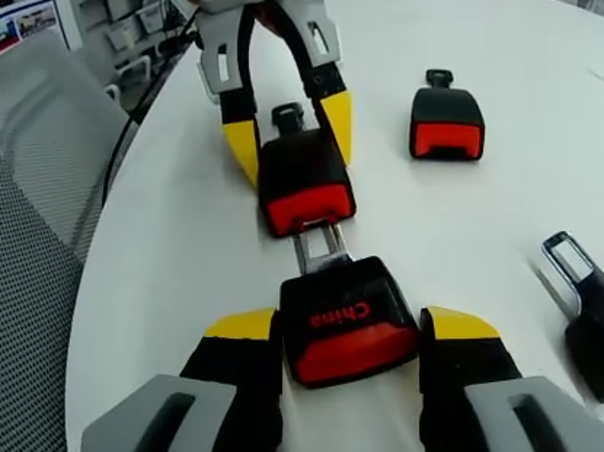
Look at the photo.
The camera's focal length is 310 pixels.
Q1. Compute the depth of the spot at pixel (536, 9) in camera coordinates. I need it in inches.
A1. 18.1

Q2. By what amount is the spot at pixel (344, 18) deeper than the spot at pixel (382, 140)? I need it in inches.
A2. 12.9

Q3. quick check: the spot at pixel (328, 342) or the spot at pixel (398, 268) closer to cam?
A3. spot at pixel (328, 342)

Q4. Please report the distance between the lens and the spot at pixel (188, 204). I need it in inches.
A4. 8.8

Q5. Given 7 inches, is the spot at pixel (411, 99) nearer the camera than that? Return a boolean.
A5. False

